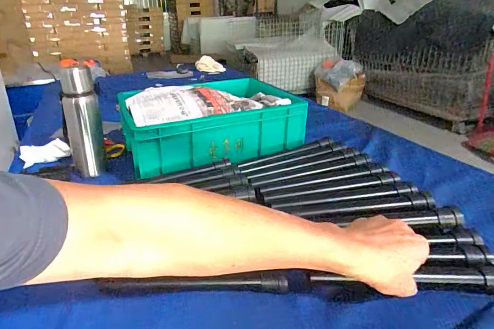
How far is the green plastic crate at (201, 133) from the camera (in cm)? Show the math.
Edges: (123, 135), (307, 113)
Actual span ≈ 45.3 cm
Span in the image = √((307 − 123)² + (135 − 113)²) = 185 px
Focal length ≈ 320 px
Distance = focal length × actual span ÷ span in the image = 320 × 45.3 ÷ 185 = 78.4 cm
